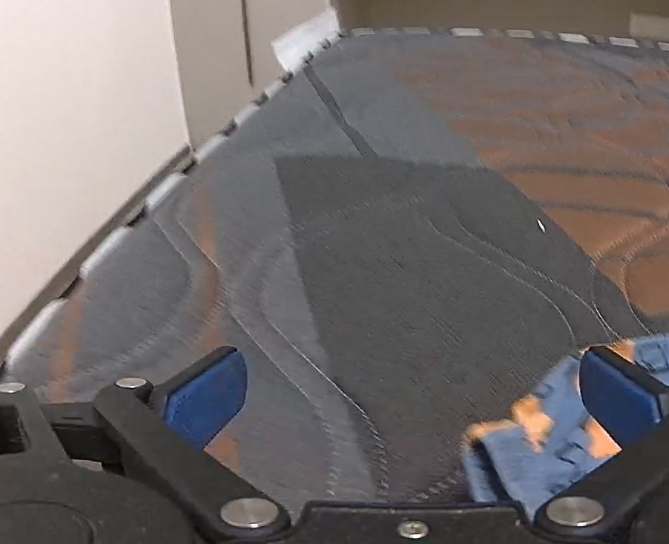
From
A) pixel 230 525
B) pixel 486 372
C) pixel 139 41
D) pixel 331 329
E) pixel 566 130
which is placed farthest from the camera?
pixel 139 41

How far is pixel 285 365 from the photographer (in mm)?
325

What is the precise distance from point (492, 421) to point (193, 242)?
0.282 metres

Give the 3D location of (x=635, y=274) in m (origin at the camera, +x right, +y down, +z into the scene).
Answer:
(0.218, 0.006, 0.363)

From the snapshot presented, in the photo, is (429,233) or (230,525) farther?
(429,233)

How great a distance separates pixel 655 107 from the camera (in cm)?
65.1

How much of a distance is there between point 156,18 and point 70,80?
1.414 feet

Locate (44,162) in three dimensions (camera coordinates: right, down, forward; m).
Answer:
(-0.755, -0.260, 1.270)

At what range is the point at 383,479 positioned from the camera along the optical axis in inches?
10.01

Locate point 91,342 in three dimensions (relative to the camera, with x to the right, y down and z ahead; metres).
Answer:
(-0.166, 0.050, 0.351)

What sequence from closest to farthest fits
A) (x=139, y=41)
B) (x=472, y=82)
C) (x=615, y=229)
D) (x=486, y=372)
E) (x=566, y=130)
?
(x=486, y=372) → (x=615, y=229) → (x=566, y=130) → (x=472, y=82) → (x=139, y=41)

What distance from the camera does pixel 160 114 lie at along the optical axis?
67.30 inches

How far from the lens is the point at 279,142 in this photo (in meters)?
0.607

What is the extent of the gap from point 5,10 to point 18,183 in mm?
418

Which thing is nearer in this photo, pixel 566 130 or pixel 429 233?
pixel 429 233

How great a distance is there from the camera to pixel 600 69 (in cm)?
80.3

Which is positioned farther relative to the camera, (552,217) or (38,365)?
(552,217)

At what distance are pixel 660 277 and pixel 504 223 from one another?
134mm

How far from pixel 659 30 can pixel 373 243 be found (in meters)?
1.951

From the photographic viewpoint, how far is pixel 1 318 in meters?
1.182

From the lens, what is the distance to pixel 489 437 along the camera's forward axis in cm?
25.6

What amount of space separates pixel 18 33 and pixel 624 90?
130.0 centimetres

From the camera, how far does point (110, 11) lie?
1376 mm
